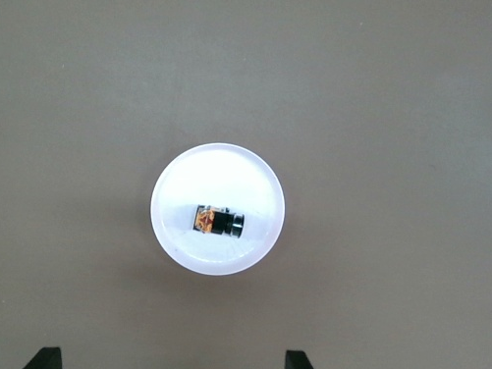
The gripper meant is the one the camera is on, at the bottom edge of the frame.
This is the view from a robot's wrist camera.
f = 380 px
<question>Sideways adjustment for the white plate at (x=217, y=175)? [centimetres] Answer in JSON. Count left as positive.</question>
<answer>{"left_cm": -3.6}</answer>
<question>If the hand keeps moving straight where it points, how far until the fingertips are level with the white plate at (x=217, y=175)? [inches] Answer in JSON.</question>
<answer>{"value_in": 14.7}</answer>
